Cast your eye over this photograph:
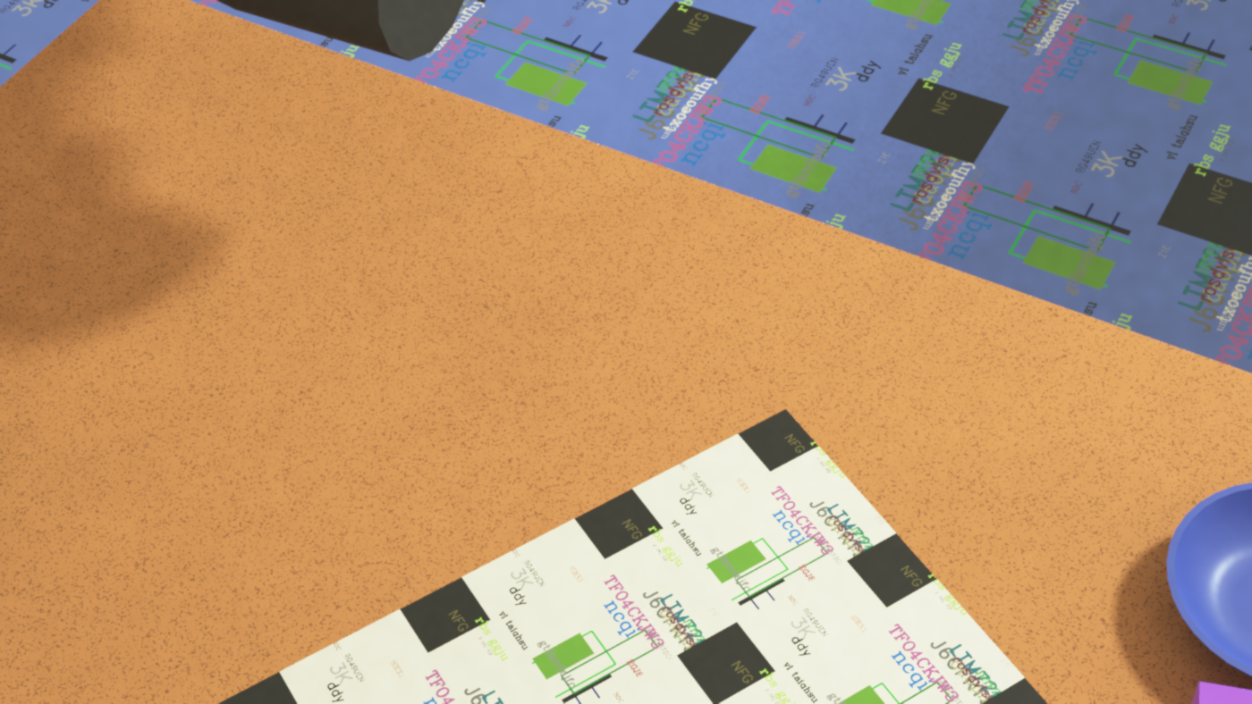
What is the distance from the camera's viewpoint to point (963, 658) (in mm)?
744

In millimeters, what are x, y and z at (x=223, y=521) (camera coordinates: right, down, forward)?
(-173, 73, 807)

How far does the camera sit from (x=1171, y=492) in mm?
793

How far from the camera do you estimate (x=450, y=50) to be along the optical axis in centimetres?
217.9

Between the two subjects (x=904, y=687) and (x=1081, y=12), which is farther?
(x=1081, y=12)

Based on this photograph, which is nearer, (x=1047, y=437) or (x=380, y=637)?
(x=380, y=637)

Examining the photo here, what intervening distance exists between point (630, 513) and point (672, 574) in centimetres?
3.7

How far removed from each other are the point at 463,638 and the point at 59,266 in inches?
11.91

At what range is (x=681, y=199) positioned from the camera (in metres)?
0.92

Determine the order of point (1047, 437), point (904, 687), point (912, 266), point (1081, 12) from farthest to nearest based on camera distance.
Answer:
point (1081, 12) → point (912, 266) → point (1047, 437) → point (904, 687)

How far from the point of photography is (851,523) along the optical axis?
79.0 cm

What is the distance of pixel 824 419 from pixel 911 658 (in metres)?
0.13

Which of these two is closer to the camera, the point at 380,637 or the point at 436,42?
the point at 380,637

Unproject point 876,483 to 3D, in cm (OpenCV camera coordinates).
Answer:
(10.7, 5.6, 80.4)

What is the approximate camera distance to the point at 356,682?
750mm

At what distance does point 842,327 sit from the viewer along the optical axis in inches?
33.99

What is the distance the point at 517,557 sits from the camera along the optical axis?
2.581ft

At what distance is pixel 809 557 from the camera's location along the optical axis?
780mm

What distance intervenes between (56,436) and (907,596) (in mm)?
382

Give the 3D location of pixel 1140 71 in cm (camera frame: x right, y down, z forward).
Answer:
(57.4, -31.4, 209.9)

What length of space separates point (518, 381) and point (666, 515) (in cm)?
10.2

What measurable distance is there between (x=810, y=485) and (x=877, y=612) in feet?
0.23

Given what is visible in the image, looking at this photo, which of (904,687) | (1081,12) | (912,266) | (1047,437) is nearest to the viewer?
(904,687)
